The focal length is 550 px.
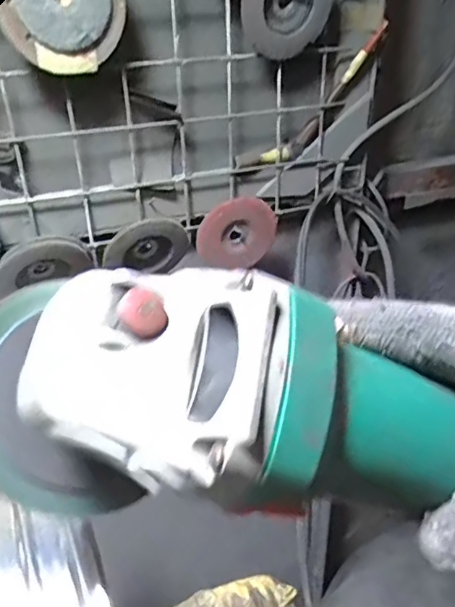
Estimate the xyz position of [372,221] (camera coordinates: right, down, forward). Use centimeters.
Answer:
(17.8, -9.9, 70.2)

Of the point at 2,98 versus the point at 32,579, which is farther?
the point at 2,98

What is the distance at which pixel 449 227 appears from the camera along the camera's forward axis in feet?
2.803

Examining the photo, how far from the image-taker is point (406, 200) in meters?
0.777

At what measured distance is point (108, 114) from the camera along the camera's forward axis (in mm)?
548

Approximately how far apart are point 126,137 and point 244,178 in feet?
0.467

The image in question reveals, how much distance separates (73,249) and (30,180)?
7.9cm

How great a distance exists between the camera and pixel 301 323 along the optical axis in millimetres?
173

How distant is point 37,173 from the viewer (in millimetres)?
559

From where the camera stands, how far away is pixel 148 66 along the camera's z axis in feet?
1.838

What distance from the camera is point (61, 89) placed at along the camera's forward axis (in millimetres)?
524

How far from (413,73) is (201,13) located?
0.318 meters

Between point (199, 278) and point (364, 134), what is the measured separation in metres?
0.553

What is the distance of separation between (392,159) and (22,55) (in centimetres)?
48.0

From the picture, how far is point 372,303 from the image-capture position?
210mm

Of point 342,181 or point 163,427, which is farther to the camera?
point 342,181

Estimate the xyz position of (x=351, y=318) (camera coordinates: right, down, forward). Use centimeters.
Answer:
(4.5, 0.6, 20.4)

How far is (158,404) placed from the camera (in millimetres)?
164

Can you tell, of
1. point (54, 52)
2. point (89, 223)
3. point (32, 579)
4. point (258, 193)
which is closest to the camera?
point (32, 579)

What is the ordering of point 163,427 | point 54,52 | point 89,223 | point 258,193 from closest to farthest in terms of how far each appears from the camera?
point 163,427 < point 54,52 < point 89,223 < point 258,193

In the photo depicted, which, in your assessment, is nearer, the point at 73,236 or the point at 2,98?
the point at 2,98

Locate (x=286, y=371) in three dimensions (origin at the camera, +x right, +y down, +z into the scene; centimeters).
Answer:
(1.7, 2.0, 16.3)

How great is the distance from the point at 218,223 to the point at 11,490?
1.502ft
